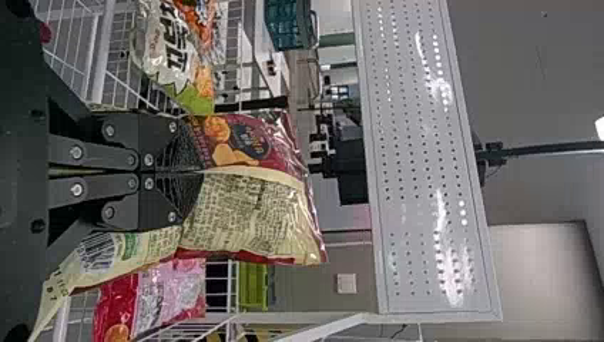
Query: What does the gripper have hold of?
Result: A red and cream snack bag
Query: Who is nearer to the camera, pixel (398, 258) or pixel (526, 127)?
Result: Pixel (398, 258)
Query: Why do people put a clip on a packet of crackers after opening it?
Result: A clip helps keep air and moisture out so the crackers stay crisp for longer.
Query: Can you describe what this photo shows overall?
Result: The photo is turned on its side and shows dark gripper fingers next to a shiny snack bag with a red and cream design. More colourful packages and white wire baskets or racks are nearby. A white panel full of small holes stands in front of a plain grey wall.
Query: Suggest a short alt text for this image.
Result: Robot gripper with a snack bag near wire racks
Query: If I'm looking through this camera, how far away is pixel (267, 44)?
Result: ~6.3 feet
Query: what is distance of the point at (153, 299) to the camera
Result: ~1.2 feet
